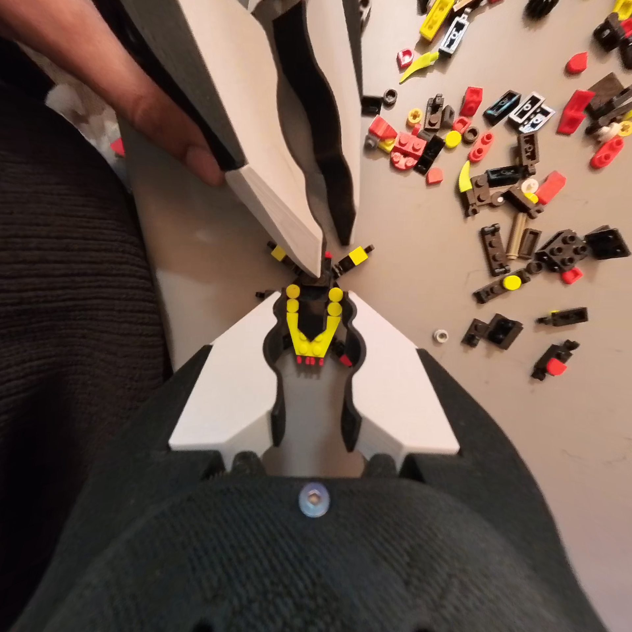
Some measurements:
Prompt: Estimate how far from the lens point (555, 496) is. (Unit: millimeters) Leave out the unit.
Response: 162

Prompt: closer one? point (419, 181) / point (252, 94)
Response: point (252, 94)

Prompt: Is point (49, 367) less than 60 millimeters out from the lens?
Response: No.

